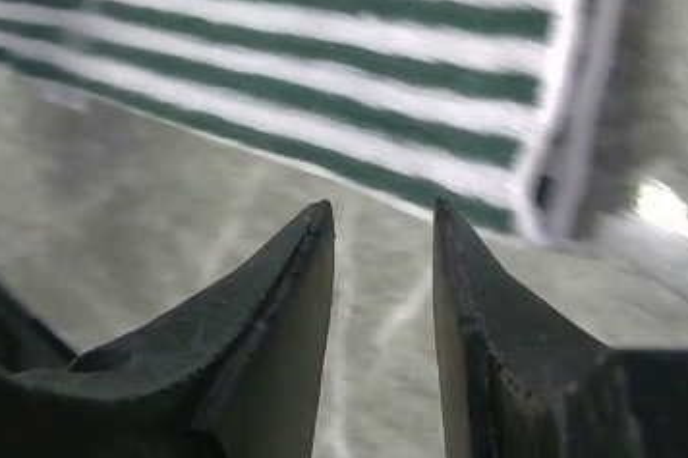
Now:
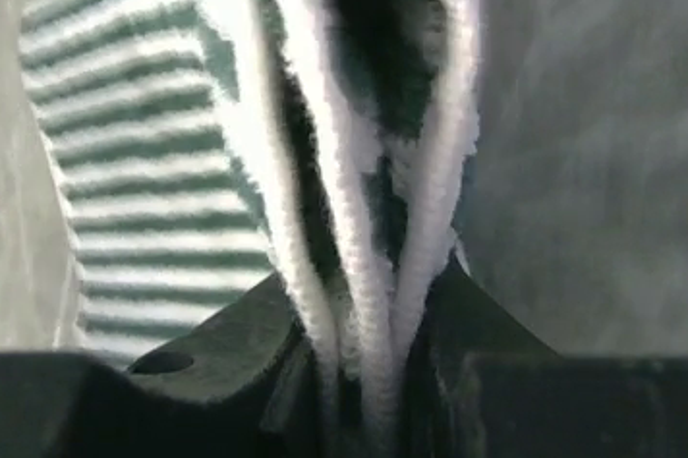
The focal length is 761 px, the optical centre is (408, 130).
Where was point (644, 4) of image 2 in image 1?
out of view
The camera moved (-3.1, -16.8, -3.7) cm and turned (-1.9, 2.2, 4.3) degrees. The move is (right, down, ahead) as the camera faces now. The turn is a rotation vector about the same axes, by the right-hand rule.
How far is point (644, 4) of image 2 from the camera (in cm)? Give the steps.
Same point in image 1: out of view, so can't triangulate
Depth ≈ 20.4 cm
